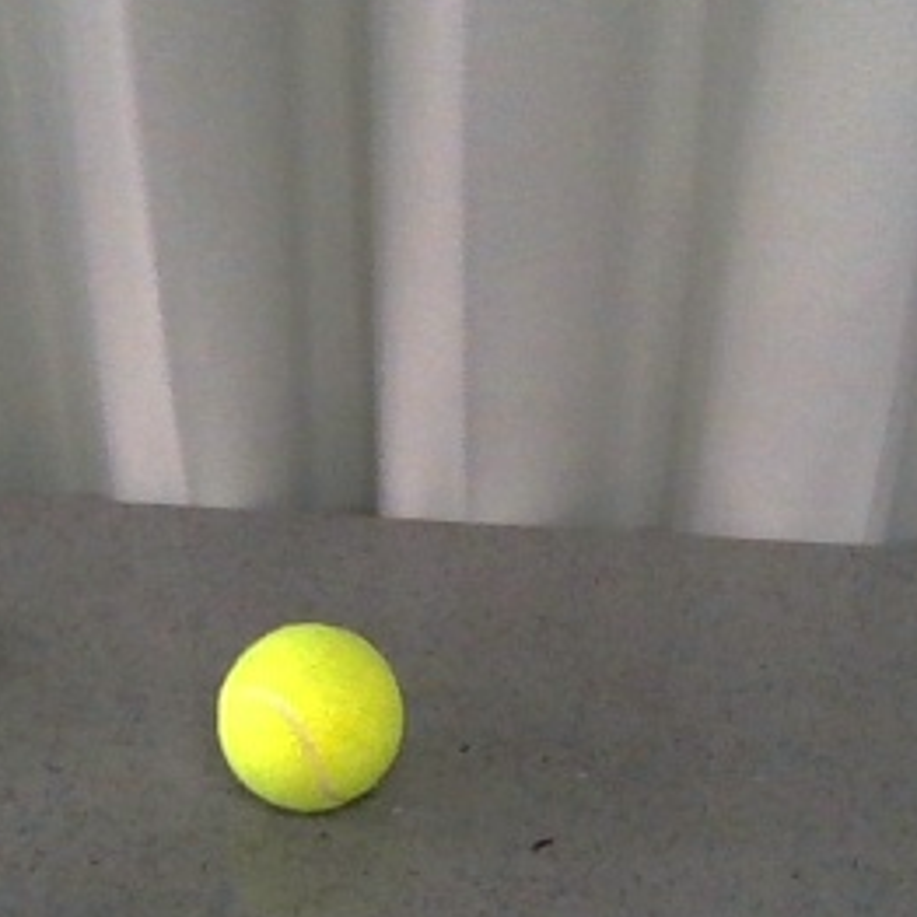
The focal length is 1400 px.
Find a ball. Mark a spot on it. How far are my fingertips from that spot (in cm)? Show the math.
Where the fingertips would meet: at (534, 841), depth ≈ 10.0 cm
Ball: at (309, 694), depth ≈ 49.7 cm
Ahead = object depth − fingertip depth = 49.7 − 10.0 = 39.7 cm
Right of the fingertips ≈ -4.9 cm
Down from the fingertips ≈ 3.7 cm
Straight-line distance = √(ahead² + right² + down²) = √(39.7² + (-4.9)² + 3.7²) = 40.2 cm
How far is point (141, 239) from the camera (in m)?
0.65
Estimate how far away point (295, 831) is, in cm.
51.2
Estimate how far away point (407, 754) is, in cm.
55.1
